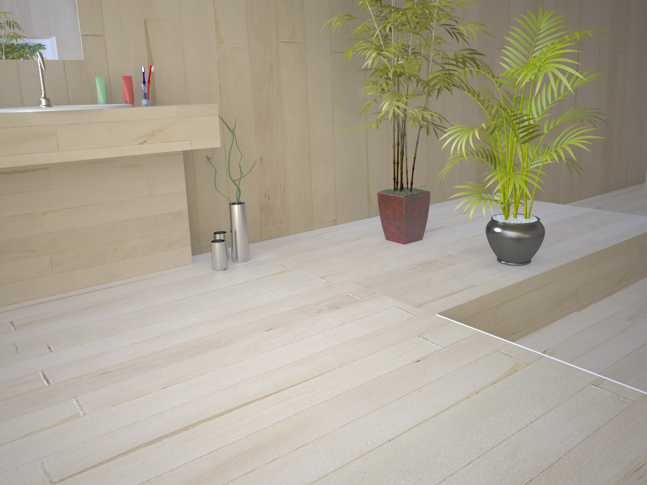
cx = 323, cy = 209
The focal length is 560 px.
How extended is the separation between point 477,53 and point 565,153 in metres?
2.49

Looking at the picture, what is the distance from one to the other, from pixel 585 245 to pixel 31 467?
8.38ft

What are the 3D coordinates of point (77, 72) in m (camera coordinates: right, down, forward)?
(-1.07, -0.59, 2.44)

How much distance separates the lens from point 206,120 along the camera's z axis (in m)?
2.27

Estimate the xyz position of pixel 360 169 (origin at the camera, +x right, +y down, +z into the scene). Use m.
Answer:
(0.23, -0.25, 3.51)

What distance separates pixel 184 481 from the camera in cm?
119

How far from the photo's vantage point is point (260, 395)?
1524 millimetres

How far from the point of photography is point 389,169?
3668 mm

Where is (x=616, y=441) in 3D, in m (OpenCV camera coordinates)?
(0.67, 0.53, 1.27)

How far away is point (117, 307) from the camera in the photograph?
221 centimetres

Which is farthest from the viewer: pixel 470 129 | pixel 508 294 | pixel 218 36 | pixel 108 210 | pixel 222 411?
pixel 470 129

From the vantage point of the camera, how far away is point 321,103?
3.26 meters

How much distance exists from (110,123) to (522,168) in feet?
5.70

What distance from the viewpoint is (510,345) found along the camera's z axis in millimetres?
1761

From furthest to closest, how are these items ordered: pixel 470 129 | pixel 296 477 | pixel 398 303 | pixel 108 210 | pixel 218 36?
pixel 470 129, pixel 218 36, pixel 108 210, pixel 398 303, pixel 296 477

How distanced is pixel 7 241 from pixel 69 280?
30cm

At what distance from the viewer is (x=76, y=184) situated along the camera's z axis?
238 cm

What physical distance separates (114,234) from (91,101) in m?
0.60

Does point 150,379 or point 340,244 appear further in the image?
point 340,244

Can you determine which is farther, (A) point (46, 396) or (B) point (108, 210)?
(B) point (108, 210)

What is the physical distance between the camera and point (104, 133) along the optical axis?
2.03m

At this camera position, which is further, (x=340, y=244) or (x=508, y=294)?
(x=340, y=244)

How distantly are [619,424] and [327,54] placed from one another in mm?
2464
